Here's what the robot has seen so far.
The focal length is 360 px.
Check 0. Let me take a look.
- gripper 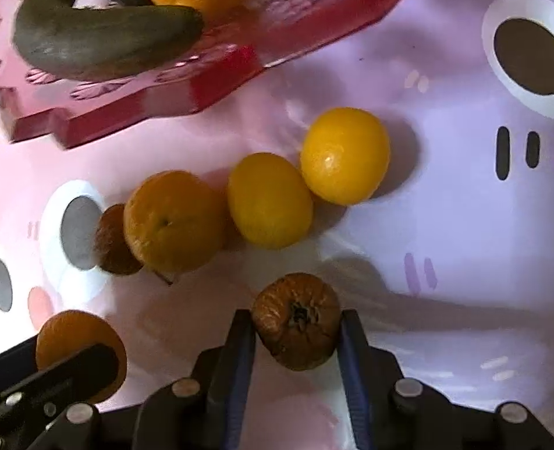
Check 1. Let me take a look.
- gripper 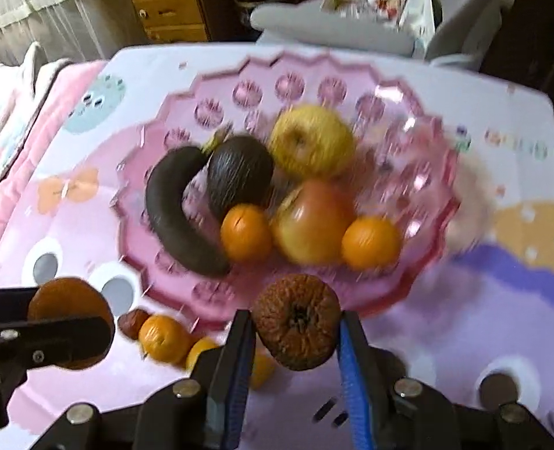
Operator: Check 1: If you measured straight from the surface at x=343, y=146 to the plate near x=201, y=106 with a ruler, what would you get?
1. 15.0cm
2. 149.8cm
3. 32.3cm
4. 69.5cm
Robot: 1
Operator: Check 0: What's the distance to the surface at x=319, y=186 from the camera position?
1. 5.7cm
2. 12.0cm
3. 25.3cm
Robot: 2
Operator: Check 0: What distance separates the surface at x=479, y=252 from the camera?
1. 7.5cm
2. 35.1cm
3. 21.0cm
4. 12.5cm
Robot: 4
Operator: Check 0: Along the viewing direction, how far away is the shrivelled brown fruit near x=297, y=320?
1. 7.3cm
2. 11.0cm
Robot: 2
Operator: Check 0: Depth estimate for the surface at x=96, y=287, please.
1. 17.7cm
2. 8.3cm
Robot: 1
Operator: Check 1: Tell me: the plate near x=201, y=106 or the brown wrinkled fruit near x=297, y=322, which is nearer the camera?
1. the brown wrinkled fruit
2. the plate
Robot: 1
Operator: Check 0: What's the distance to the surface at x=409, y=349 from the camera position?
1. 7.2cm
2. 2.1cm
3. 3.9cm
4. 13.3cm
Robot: 4
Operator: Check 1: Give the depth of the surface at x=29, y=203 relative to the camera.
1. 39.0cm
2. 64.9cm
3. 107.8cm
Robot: 1
